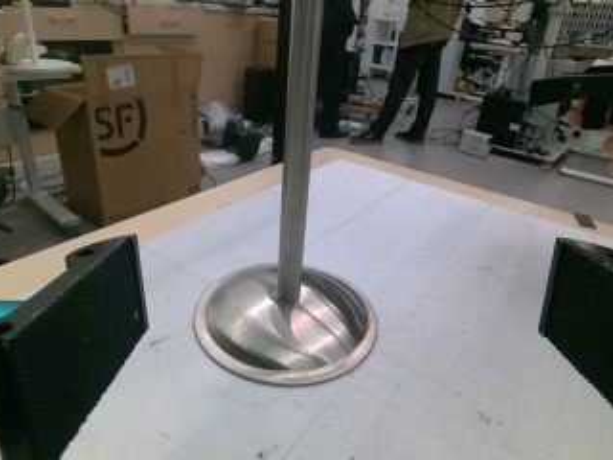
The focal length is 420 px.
From the camera, how far is pixel (499,158)? Spell it out. Three hundred twenty centimetres.
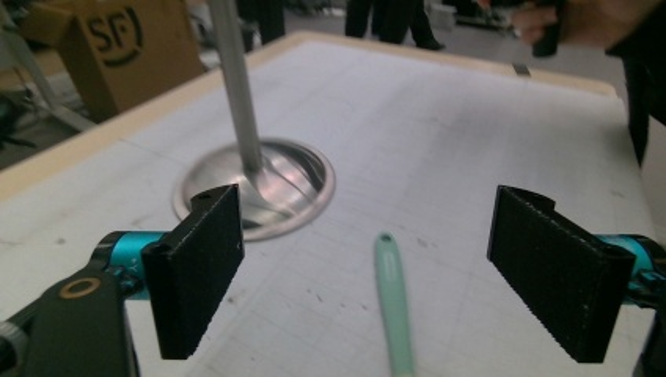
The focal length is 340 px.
From the camera, how far is pixel (395,181)? Spell it out. Thirty-three centimetres.
